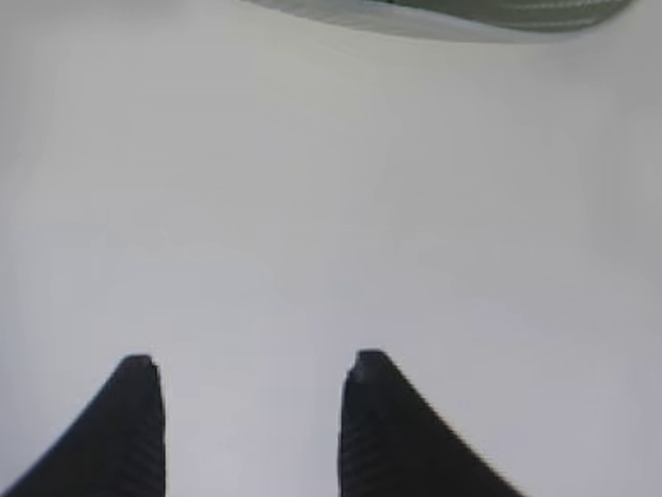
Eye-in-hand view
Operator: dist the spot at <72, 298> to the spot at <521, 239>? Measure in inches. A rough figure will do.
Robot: 7 inches
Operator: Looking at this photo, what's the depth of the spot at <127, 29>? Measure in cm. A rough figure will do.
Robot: 30 centimetres
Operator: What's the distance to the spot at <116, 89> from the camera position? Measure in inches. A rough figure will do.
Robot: 12 inches
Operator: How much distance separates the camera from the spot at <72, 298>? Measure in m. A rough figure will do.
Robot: 0.31 metres
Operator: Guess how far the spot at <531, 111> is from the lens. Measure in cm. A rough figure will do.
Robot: 34 centimetres
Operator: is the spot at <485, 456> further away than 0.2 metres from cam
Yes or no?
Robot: yes
